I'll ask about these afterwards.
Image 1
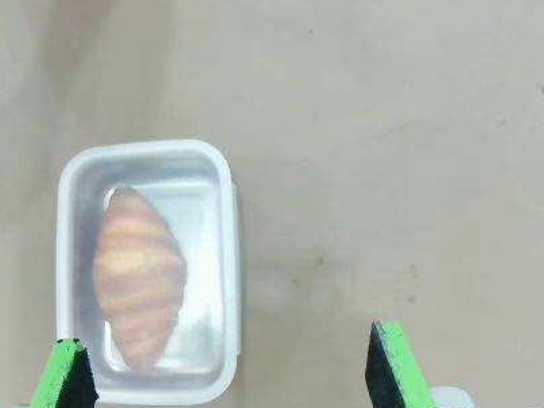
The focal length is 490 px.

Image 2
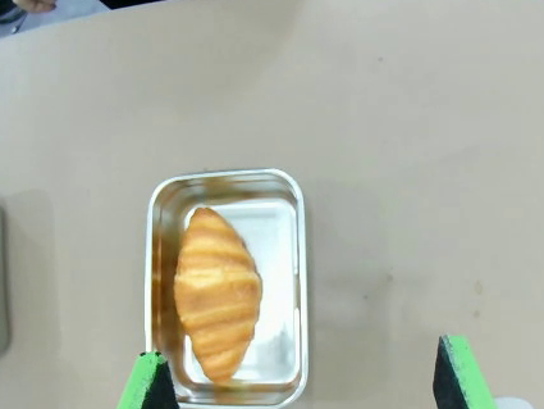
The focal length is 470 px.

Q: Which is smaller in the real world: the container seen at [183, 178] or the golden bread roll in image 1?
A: golden bread roll
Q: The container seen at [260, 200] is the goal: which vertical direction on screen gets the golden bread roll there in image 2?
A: up
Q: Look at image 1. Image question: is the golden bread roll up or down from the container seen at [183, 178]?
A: down
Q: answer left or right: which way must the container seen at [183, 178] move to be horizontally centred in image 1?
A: right
